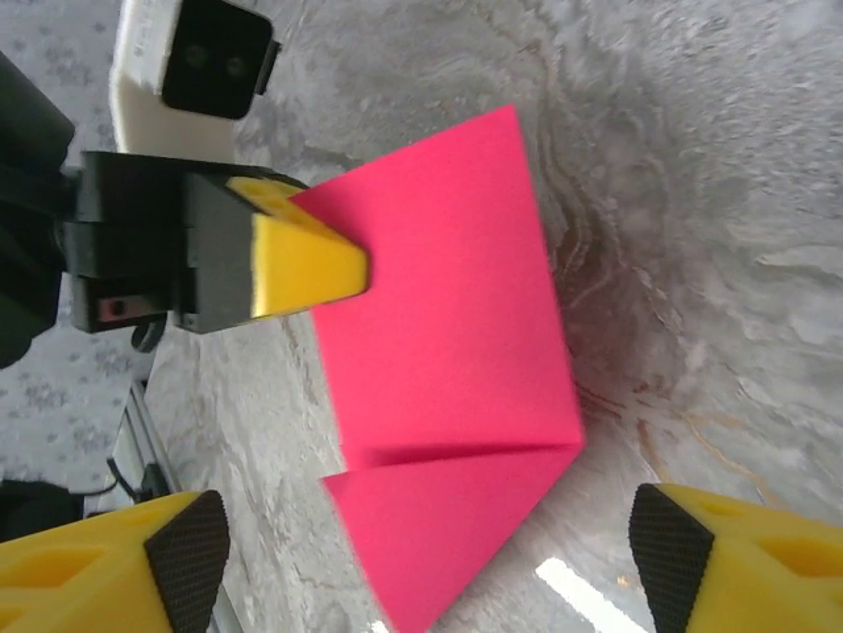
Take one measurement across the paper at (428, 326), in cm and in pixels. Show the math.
True size ≈ 14.0 cm
Opposite edges: (394, 153), (476, 571)
Size in the image = √((476 - 394)² + (571 - 153)²) = 426 px
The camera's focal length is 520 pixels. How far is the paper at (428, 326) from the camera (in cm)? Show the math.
Distance = focal length · true size / size in the image = 520 · 14.0 / 426 = 17.1 cm
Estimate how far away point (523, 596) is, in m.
0.187
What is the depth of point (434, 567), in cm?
17.7
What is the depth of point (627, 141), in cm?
19.1
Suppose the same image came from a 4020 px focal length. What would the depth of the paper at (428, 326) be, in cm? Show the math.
Distance = focal length · true size / size in the image = 4020 · 14.0 / 426 = 132.1 cm
